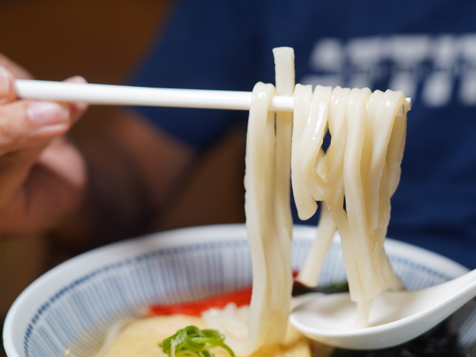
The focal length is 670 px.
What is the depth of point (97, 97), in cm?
25.7
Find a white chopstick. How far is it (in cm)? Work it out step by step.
Position in the image: (146, 95)
Edges: (15, 85), (411, 107)
Apparent size = sqrt((411 - 15)^2 + (107 - 85)^2) = 397 px
Real size: about 15.2 cm
Distance from the camera = focal length * real size / apparent size = 670 * 15.2 / 397 = 25.7 cm
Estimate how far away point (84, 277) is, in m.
0.30
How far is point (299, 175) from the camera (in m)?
0.25
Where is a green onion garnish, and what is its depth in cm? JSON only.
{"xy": [192, 351], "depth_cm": 25.7}
